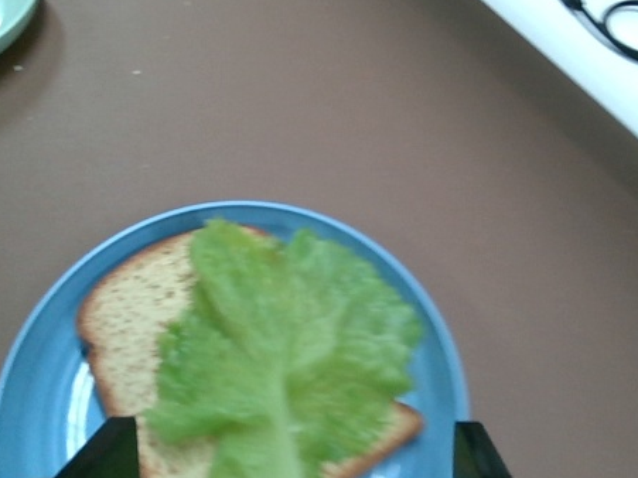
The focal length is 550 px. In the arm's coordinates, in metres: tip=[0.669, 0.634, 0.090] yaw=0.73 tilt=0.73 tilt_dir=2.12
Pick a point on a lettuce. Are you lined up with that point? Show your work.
Lettuce: pixel (286, 355)
Where the gripper would land if it went straight down: (289, 462)
Gap right in the image: about -0.002 m
Gap up in the image: about 0.043 m
Image right, in the arm's axes = (cos(yaw), sin(yaw)) = (cos(0.73), sin(0.73)) = (0.745, 0.667)
Image up, in the arm's axes = (-sin(yaw), cos(yaw)) = (-0.667, 0.745)
Move = gap right * image right + gap up * image up = -0.002 * (0.745, 0.667) + 0.043 * (-0.667, 0.745) = (-0.030, 0.031) m
New position = tip + move = (0.669, 0.634) + (-0.030, 0.031) = (0.639, 0.665) m
Distance to move = sqrt((-0.030)^2 + 0.031^2) = 0.043 m
Lined up (within 0.02 m)? 0.043 >= 0.02, so no
